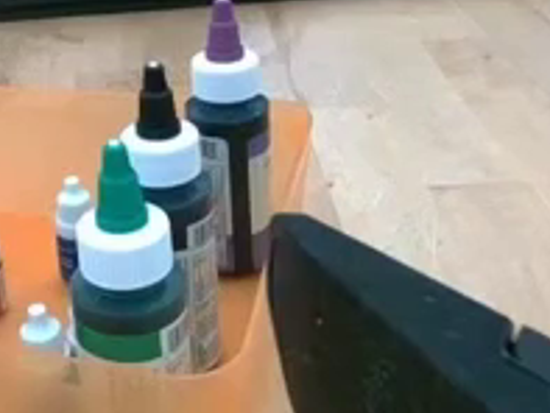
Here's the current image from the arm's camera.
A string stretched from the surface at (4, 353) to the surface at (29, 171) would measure 16.9cm.
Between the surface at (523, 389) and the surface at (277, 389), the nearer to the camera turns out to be the surface at (523, 389).
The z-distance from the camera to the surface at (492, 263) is 42.3cm.
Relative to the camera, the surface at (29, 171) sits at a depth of 41.6cm.
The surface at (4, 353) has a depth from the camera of 26.1cm.
